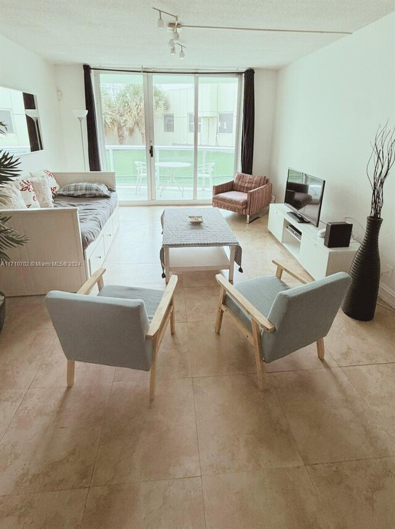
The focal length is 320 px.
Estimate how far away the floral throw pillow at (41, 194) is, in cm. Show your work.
Endpoints: (36, 176), (49, 207)
Physical span ≈ 39.6 cm
Span in pixels = √((49 − 36)² + (207 − 176)²) = 34 px
Distance from the camera = focal length × physical span / span in pixels = 320 × 39.6 / 34 = 372.7 cm
